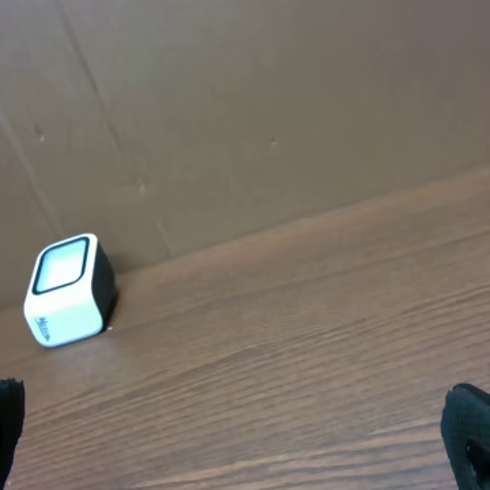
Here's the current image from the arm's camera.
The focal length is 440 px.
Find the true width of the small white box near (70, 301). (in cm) 11.1 centimeters, roughly.
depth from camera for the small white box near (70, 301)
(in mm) About 506 millimeters.
